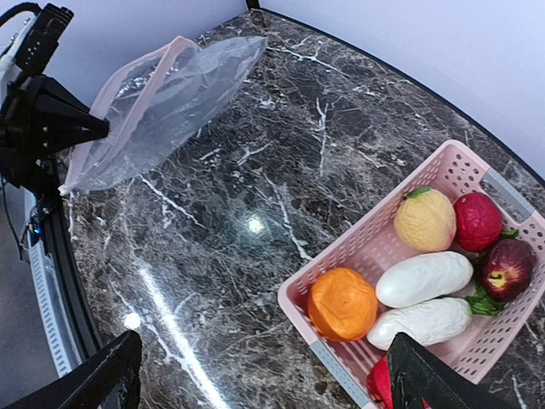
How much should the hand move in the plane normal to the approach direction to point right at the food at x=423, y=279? Right: 16.1 centimetres and down: 9.3 centimetres
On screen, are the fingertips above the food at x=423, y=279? No
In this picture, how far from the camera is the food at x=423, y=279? 26.1 centimetres
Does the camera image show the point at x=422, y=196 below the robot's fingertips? No
